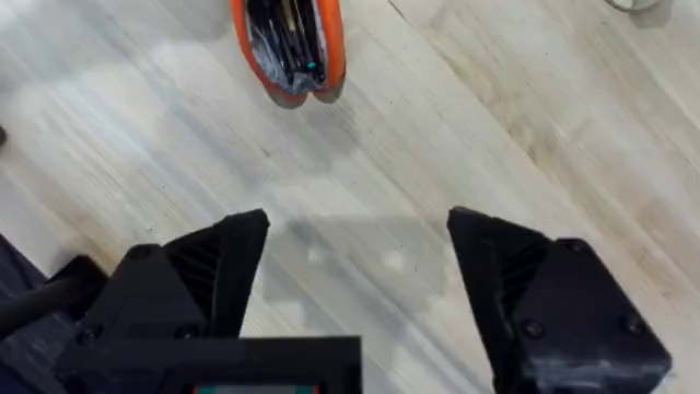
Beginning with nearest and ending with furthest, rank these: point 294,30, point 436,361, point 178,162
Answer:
point 294,30, point 178,162, point 436,361

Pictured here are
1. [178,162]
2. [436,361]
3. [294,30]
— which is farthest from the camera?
[436,361]

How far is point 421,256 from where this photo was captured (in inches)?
17.20

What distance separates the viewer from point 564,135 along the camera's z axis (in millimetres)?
458

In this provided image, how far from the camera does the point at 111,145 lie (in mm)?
399

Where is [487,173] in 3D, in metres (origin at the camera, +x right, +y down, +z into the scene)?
(0.148, -0.020, 0.447)

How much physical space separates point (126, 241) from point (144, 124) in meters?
0.119

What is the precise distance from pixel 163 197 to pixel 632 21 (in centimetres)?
56.2

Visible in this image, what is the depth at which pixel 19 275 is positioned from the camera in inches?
15.46

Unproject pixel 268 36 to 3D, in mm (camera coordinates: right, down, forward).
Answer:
(-80, -144, 372)

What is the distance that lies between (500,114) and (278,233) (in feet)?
0.910

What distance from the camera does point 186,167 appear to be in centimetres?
40.8

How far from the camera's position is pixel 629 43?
46.8 centimetres

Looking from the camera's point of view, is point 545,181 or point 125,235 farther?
point 545,181

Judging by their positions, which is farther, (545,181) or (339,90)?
(545,181)

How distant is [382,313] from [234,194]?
201 millimetres

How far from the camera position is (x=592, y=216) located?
18.17 inches

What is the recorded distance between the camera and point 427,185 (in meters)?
0.438

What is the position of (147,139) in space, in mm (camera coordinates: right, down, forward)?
(-209, -52, 403)

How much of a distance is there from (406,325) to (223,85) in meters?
0.319

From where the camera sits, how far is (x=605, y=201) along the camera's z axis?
18.25 inches

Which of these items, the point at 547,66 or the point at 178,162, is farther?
the point at 547,66

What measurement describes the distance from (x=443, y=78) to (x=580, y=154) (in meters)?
0.182
